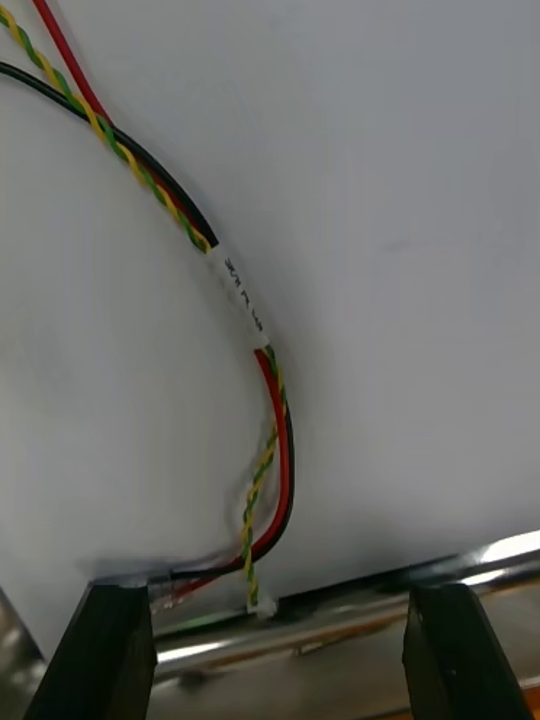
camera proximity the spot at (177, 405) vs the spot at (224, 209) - The spot at (224, 209)
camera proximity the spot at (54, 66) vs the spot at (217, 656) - The spot at (54, 66)
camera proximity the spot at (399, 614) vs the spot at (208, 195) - The spot at (208, 195)
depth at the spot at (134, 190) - 11.2 centimeters
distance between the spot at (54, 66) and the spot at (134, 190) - 2.6 centimeters
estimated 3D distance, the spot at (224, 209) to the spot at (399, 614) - 11.6 centimeters
